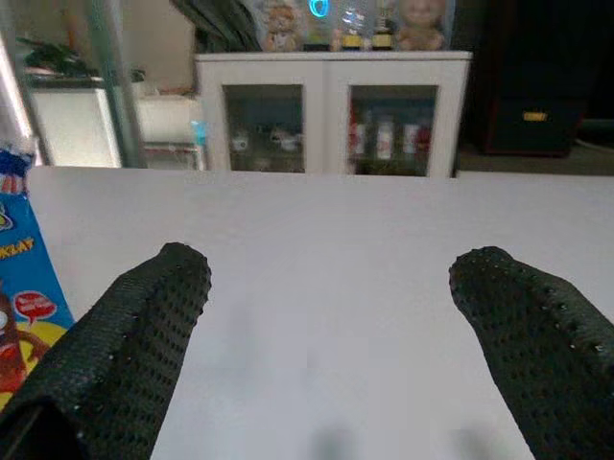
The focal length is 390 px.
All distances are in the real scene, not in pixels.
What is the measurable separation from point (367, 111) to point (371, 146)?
9.3 cm

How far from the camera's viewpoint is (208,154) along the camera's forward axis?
1.054m

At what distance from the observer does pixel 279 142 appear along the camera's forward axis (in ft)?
3.549

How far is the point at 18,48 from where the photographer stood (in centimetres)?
117.4

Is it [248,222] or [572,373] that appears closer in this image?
[572,373]

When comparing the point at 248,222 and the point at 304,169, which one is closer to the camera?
the point at 248,222

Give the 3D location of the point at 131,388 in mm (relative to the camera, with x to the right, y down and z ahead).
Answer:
(-30, 28, 65)

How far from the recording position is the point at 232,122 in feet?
3.457

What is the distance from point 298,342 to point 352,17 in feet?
3.487

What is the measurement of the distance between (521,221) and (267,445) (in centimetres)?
36.2

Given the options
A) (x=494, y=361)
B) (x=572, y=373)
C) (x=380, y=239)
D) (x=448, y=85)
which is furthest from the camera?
(x=448, y=85)

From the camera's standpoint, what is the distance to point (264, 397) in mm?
222

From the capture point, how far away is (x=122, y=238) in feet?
1.338

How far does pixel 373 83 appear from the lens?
3.119 feet

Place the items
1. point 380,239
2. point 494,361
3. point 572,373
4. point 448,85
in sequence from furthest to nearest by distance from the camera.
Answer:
point 448,85 > point 380,239 > point 494,361 > point 572,373

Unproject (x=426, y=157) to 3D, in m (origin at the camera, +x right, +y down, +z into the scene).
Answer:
(0.320, -0.179, 1.022)

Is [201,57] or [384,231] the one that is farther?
[201,57]

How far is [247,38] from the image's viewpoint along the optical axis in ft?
3.734

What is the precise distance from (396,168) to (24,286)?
962 millimetres

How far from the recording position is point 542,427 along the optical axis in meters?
0.072

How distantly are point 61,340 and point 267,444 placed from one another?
0.531 feet

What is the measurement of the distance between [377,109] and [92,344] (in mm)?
1025

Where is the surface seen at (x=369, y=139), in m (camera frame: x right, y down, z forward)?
(0.174, -0.234, 1.051)
